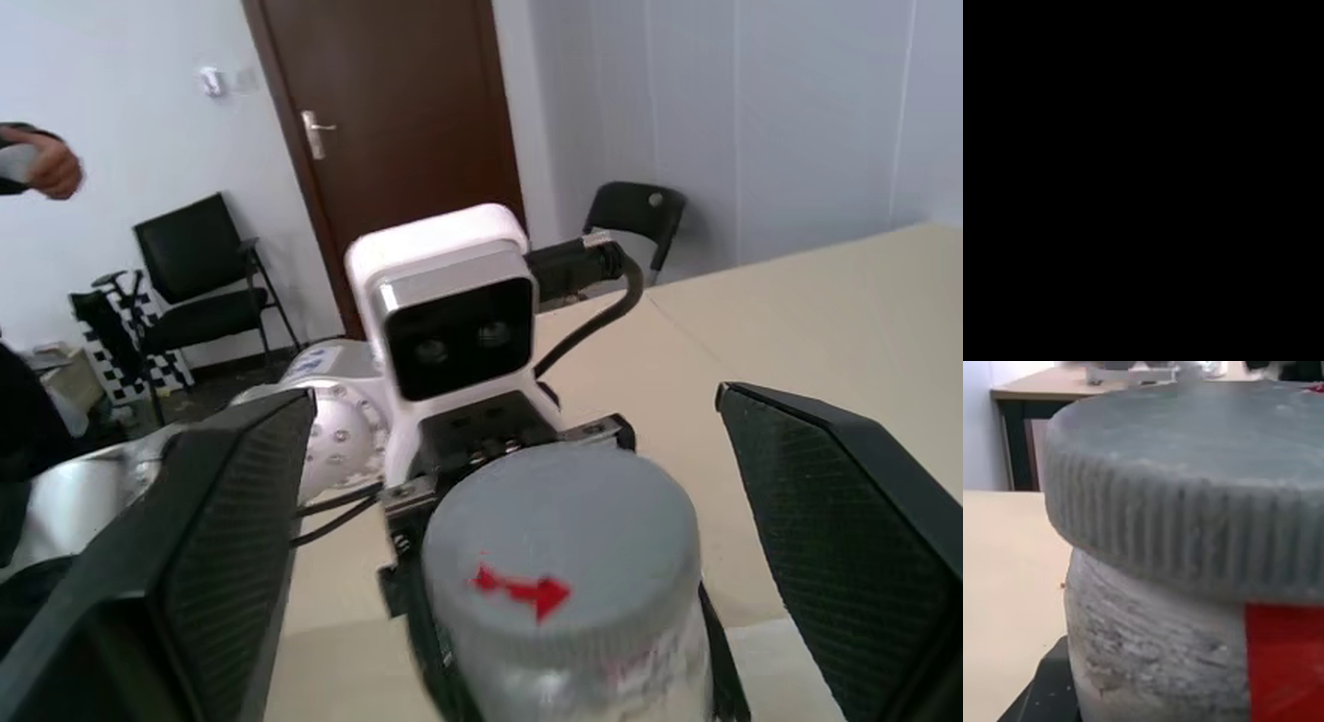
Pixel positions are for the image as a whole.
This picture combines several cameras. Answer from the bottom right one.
How far would I have to move to get from the surface at <1136, 721> to the surface at <1093, 685> in a straight line? I need it in millimeters.
Answer:
6 millimetres.
camera to the surface at <1104, 549> distance pls
I need it in millimeters.
Answer:
56 millimetres.
Could you estimate how far the surface at <1136, 721> is from the camera? I need it in millimeters.
Answer:
58 millimetres.
Has the surface at <1150, 693> got more than 30 millimetres of space between it and the camera? (yes/no)
Answer:
Yes.
How far does the camera sit from the surface at <1065, 688>? I need it in millimeters.
Answer:
71 millimetres.
